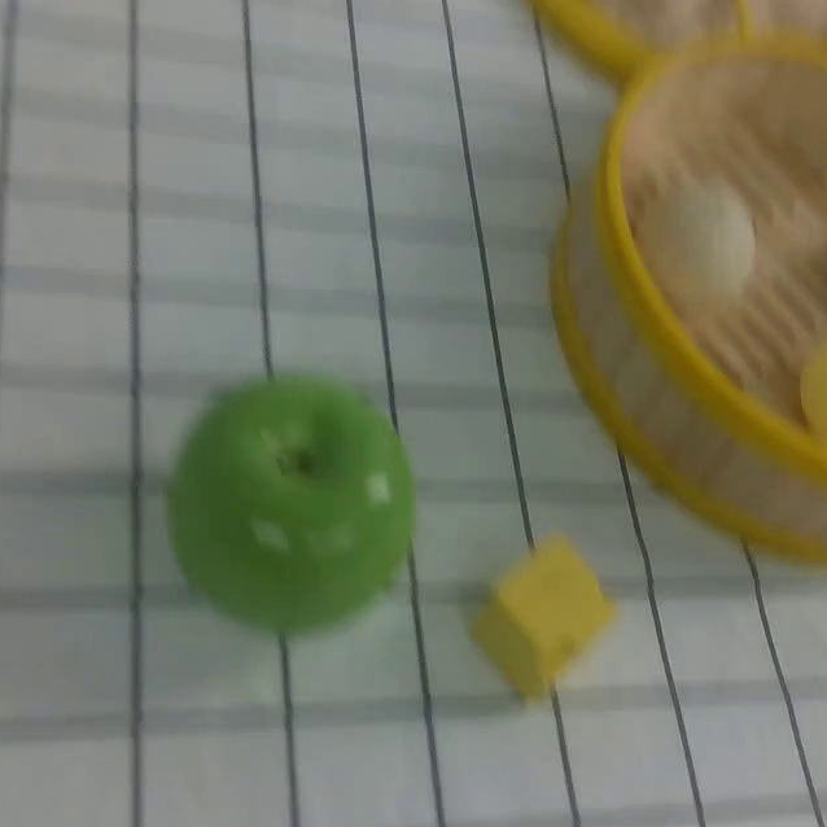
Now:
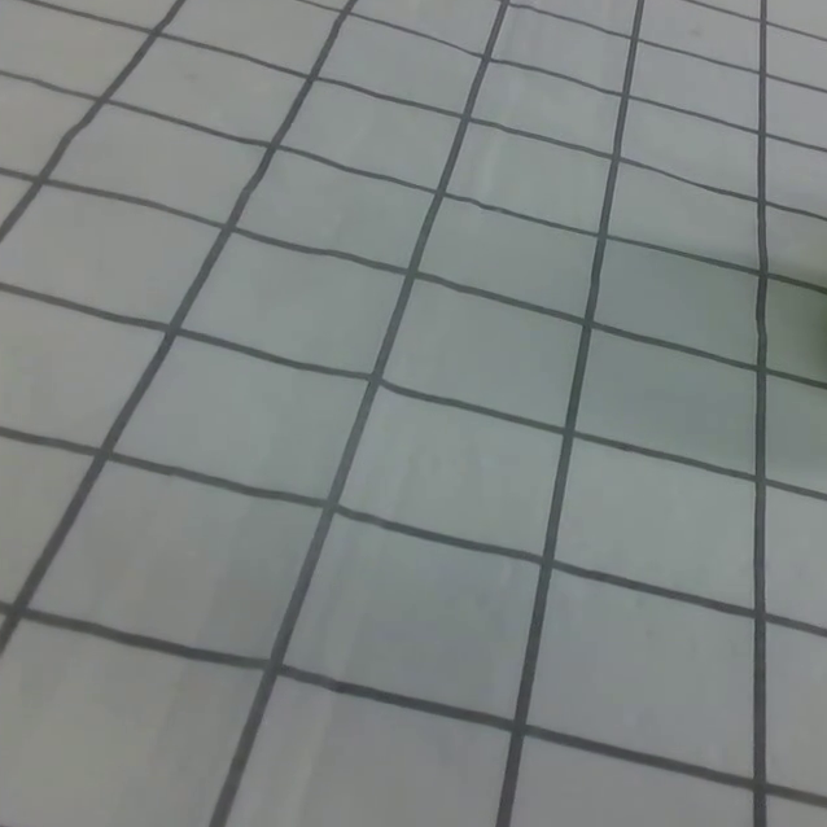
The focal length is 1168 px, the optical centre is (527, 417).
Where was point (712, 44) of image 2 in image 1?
[83, 182]
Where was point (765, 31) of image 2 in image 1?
[136, 144]
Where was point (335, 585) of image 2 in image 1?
out of view
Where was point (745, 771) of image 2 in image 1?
out of view
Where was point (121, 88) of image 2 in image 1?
out of view
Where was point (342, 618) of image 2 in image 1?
out of view
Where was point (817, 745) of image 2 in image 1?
out of view
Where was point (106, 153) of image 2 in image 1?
out of view
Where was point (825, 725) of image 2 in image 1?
out of view
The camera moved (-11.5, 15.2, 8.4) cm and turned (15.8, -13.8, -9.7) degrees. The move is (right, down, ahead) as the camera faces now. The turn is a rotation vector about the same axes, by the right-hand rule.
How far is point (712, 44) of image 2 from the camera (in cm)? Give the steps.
In image 1: (83, 182)
Lens distortion: small
Without the rotation = (83, 182) rotated by (-15.8, 13.8, 9.7) degrees = (405, 468)
Parallax in y = 468 − 44 = 424 px
Pixels from centre = 468 − 417 = 51 px
Depth = (focal length × move down − pixels from centre × move ahead) ÷ parallax = (1168 × 15.2 − 51 × 8.4) ÷ 424 = (17753.6 − 428.4) ÷ 424 = 17325.2 ÷ 424 = 40.9 cm
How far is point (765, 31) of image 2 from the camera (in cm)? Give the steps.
In image 1: (136, 144)
Lens distortion: small
Without the rotation = (136, 144) rotated by (-15.8, 13.8, 9.7) degrees = (459, 442)
Parallax in y = 442 − 31 = 411 px
Pixels from centre = 442 − 417 = 25 px
Depth = (focal length × move down − pixels from centre × move ahead) ÷ parallax = (1168 × 15.2 − 25 × 8.4) ÷ 411 = (17753.6 − 210) ÷ 411 = 17543.6 ÷ 411 = 42.7 cm
